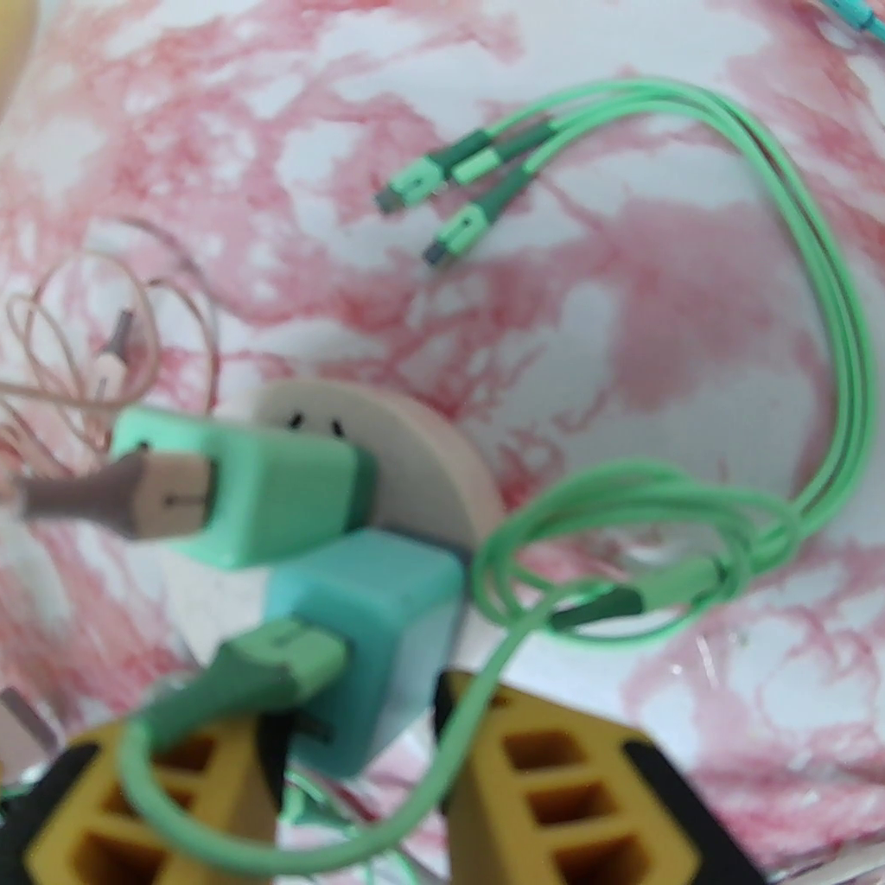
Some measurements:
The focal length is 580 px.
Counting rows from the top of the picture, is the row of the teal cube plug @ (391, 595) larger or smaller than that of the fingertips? smaller
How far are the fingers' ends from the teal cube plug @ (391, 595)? about 21 millimetres
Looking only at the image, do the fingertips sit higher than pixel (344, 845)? yes
